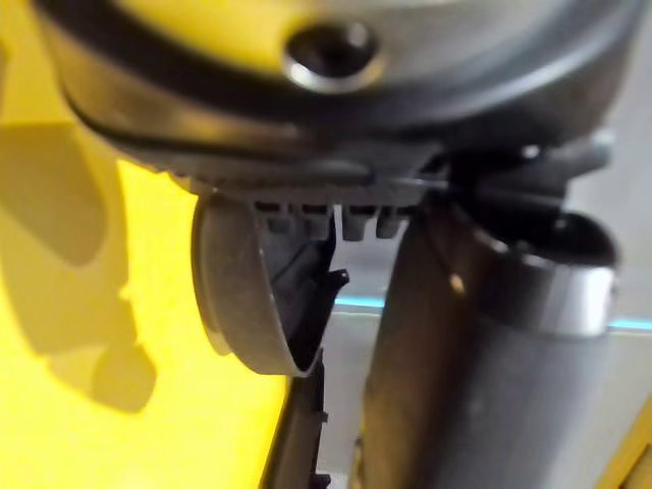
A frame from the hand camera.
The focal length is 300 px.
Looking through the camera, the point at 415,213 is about 6.1 centimetres away.
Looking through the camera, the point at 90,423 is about 10.4 centimetres away.
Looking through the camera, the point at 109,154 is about 9.8 centimetres away.
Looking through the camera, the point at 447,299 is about 5.1 centimetres away.
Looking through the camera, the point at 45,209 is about 8.2 centimetres away.
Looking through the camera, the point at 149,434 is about 13.6 centimetres away.
